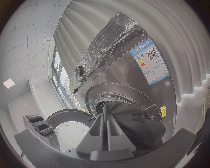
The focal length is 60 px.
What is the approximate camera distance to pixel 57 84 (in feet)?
8.512

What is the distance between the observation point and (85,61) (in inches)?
9.04

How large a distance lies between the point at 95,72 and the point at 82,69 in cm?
8.1

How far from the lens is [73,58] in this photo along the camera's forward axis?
0.849m

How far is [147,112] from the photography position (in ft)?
0.575

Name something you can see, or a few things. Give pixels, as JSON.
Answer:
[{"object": "bunched cloth", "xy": [135, 127]}]

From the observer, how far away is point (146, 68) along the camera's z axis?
0.128 meters

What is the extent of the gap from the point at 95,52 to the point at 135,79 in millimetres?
159

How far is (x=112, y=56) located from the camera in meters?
0.162

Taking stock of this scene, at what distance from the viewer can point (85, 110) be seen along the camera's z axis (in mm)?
452

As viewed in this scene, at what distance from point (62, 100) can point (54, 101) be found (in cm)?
49.4

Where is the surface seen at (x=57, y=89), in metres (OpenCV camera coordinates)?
(-3.026, 0.389, 2.946)

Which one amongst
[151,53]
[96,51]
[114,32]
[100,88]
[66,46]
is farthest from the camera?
[66,46]

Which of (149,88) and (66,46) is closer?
(149,88)

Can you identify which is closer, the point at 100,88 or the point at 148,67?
the point at 148,67

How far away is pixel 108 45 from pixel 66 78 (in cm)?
224.4

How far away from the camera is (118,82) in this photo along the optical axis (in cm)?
19.0

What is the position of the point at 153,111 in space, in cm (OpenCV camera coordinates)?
(17.7, 10.1, 15.7)
